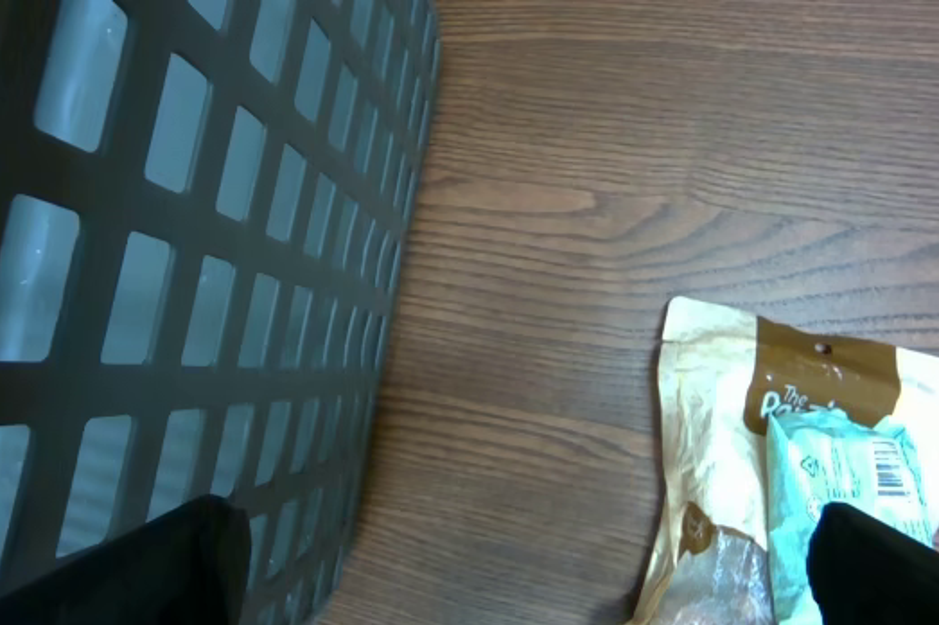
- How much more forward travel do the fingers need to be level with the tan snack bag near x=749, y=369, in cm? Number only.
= 16.5
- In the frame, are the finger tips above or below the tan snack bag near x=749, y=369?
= below
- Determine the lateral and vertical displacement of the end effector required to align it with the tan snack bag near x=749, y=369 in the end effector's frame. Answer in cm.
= right 10.9, down 6.6
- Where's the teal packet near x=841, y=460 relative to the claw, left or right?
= right
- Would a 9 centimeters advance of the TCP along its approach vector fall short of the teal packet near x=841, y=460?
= yes
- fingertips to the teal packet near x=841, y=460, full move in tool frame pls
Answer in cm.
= right 13.8, down 8.8, forward 12.5
